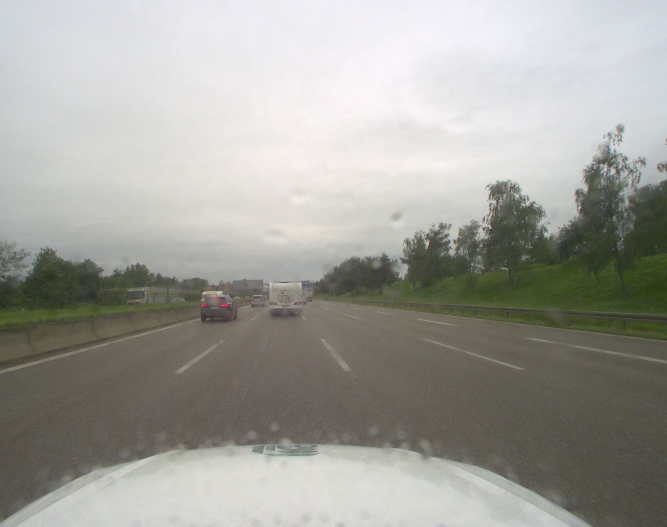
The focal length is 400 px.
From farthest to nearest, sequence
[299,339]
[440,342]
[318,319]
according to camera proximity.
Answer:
[318,319]
[299,339]
[440,342]

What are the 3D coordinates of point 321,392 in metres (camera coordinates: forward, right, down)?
(6.33, -0.23, 2.07)

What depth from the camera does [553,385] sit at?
7040 millimetres

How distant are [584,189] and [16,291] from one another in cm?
6341

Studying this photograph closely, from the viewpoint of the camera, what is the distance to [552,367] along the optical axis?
344 inches

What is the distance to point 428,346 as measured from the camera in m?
12.2

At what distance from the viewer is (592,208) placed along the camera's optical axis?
3100 cm

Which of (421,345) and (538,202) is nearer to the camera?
(421,345)

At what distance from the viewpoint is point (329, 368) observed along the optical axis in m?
8.26

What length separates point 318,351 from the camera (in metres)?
10.8

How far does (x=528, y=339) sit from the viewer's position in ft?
46.6

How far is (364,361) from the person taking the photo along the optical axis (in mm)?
9294

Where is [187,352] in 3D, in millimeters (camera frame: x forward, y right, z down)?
(10529, -4114, 2462)

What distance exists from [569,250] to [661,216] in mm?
50577

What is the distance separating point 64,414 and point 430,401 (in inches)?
198

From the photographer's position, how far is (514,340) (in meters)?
13.9

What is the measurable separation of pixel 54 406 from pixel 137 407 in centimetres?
122

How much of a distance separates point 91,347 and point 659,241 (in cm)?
3322

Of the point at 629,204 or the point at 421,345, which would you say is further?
the point at 629,204

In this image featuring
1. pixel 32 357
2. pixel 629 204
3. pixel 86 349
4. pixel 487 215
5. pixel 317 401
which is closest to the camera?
pixel 317 401

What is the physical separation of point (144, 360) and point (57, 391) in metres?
3.25

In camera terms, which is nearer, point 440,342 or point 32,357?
point 32,357

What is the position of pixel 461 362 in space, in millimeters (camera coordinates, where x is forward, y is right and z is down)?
(9361, 2796, 2243)
